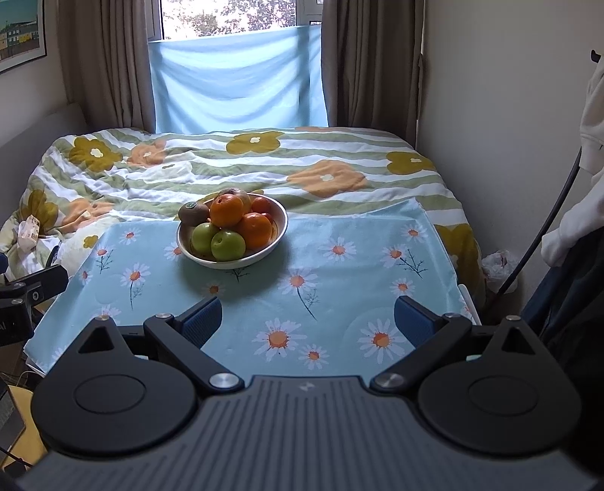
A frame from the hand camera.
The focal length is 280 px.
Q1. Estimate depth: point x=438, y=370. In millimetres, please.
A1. 57

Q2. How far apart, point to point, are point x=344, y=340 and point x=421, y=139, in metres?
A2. 1.400

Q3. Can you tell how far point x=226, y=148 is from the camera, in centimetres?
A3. 123.1

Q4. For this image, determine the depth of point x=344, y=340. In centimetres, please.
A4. 34.0

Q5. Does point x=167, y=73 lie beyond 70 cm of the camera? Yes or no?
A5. Yes.

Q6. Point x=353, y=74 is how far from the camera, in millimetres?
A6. 1367

